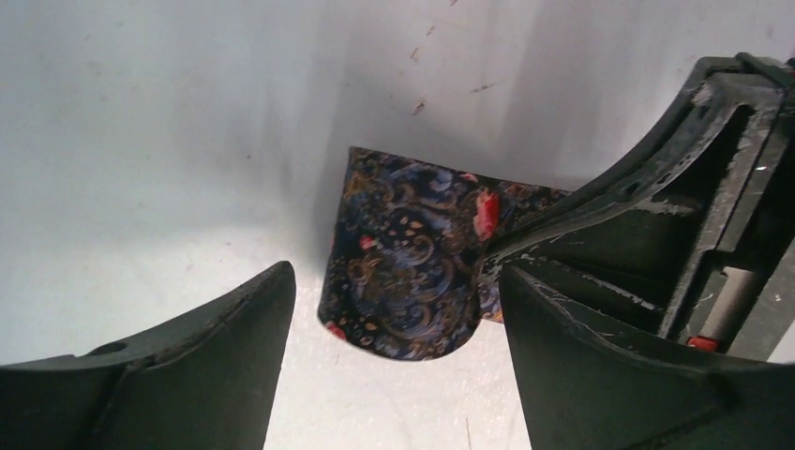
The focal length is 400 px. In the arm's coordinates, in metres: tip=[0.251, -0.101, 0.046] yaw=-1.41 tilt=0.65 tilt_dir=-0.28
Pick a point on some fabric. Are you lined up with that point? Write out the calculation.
Fabric: at (410, 297)
Going straight down, the gripper lands at: (393, 273)
Offset right in the picture ≈ 0.000 m
Offset up in the picture ≈ 0.000 m
Picture right, in the arm's axes = (cos(yaw), sin(yaw)) = (cos(-1.41), sin(-1.41)) = (0.160, -0.987)
Picture up, in the arm's axes = (-sin(yaw), cos(yaw)) = (0.987, 0.160)
Move = offset right × picture right + offset up × picture up = 0.000 × (0.160, -0.987) + 0.000 × (0.987, 0.160) = (0.000, 0.000) m
Target = tip + move = (0.251, -0.101) + (0.000, 0.000) = (0.251, -0.101) m
Length of the move = √(0.000² + 0.000²) = 0.000 m
Lined up (within 0.02 m)? 0.000 < 0.02, so yes
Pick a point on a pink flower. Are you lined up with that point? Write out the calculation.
Pink flower: at (487, 217)
Going straight down, the gripper lands at: (393, 273)
Offset right in the picture ≈ 0.029 m
Offset up in the picture ≈ 0.024 m
Picture right, in the arm's axes = (cos(yaw), sin(yaw)) = (cos(-1.41), sin(-1.41)) = (0.160, -0.987)
Picture up, in the arm's axes = (-sin(yaw), cos(yaw)) = (0.987, 0.160)
Move = offset right × picture right + offset up × picture up = 0.029 × (0.160, -0.987) + 0.024 × (0.987, 0.160) = (0.028, -0.025) m
Target = tip + move = (0.251, -0.101) + (0.028, -0.025) = (0.279, -0.126) m
Length of the move = √(0.028² + (-0.025)²) = 0.038 m
Lined up (within 0.02 m)? 0.038 ≥ 0.02, so no
